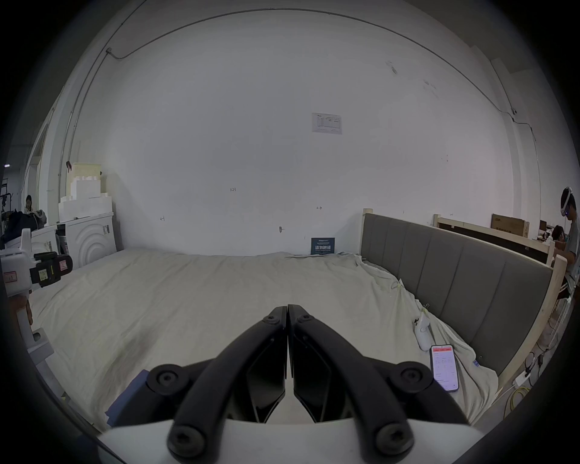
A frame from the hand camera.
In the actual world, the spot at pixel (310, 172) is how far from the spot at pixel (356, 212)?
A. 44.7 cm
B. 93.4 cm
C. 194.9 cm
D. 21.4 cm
A
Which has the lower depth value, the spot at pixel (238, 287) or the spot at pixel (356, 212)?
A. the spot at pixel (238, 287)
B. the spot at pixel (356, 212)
A
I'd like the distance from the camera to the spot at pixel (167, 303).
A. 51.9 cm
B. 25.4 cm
A
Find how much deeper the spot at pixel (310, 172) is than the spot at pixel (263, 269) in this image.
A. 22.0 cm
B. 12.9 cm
A
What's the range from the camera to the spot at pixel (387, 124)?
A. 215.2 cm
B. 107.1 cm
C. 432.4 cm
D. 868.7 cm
B
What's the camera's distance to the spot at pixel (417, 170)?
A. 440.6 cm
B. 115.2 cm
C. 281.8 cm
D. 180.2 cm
B
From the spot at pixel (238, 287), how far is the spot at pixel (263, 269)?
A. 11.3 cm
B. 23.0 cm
B
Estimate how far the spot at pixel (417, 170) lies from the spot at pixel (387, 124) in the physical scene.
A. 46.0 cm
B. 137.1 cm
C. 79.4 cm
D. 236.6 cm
A
